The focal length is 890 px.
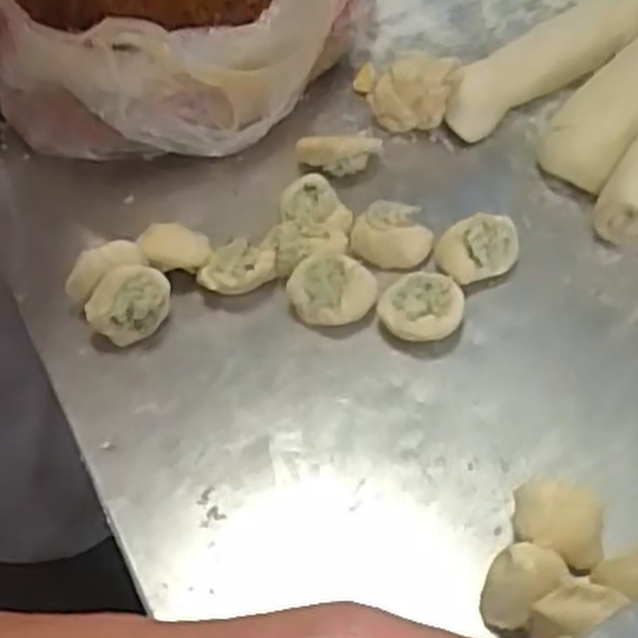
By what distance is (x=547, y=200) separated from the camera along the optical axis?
646 mm

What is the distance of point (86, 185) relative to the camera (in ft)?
2.241

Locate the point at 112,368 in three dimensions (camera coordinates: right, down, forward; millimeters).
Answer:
(-131, 31, 560)

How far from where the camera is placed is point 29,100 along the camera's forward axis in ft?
2.169

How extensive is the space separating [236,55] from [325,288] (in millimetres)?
195

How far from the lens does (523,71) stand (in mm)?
689

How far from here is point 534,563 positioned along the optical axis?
0.448 meters

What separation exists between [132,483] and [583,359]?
11.12 inches

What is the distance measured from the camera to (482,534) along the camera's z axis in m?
0.496

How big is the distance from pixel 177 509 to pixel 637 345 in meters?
0.297

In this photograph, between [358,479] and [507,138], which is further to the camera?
[507,138]

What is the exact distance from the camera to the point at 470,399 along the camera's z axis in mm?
543

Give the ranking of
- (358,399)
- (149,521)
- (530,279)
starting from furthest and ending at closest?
(530,279)
(358,399)
(149,521)

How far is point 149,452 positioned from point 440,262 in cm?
22.7

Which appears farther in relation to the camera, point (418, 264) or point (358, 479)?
point (418, 264)

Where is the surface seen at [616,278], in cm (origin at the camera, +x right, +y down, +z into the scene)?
(19.3, -2.7, 59.8)

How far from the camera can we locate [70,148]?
68.2 centimetres

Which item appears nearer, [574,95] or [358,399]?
[358,399]

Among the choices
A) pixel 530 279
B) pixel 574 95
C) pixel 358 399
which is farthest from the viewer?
pixel 574 95

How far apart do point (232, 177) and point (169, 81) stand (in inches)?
3.55

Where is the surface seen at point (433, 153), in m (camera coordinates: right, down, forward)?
(0.088, -0.128, 0.693)

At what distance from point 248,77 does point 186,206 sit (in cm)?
10.9

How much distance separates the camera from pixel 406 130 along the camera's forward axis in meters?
0.694
